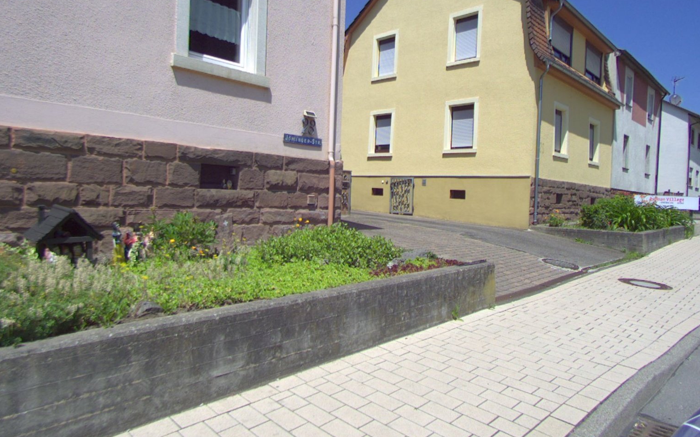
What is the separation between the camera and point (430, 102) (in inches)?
626

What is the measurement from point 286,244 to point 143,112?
2413 mm

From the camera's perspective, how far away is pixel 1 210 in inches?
170

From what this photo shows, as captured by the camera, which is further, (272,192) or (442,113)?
(442,113)

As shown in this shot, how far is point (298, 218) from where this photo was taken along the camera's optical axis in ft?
23.2

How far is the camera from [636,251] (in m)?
11.8

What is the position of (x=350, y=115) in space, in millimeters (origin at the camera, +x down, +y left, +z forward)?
(-4068, -9, 18514)

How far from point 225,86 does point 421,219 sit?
29.5ft

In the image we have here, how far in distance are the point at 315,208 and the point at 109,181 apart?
3.17 meters

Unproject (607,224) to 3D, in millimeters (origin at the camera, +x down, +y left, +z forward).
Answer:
(174, -7945, 14489)

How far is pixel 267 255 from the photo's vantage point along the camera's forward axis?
4612mm

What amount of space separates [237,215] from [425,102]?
11.3m

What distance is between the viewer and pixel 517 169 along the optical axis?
13856 mm

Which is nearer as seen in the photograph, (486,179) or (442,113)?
(486,179)

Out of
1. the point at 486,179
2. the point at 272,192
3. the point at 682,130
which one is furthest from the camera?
the point at 682,130

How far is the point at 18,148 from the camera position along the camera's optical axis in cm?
439

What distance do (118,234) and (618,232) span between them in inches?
466

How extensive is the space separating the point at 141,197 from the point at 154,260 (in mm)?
1232

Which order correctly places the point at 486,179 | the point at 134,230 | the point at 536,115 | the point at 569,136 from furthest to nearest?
the point at 569,136 > the point at 486,179 > the point at 536,115 > the point at 134,230

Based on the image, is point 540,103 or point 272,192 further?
point 540,103

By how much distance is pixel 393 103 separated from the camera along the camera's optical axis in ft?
55.7

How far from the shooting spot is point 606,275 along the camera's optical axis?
27.4ft

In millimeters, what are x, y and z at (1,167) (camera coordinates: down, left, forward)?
(-472, 3391, 4290)
